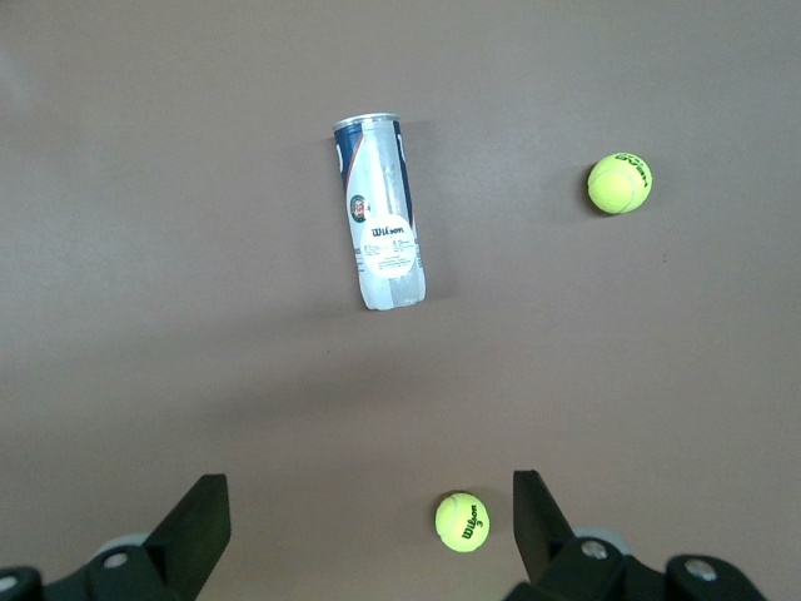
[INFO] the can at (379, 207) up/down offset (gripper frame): 4.7 inches up.
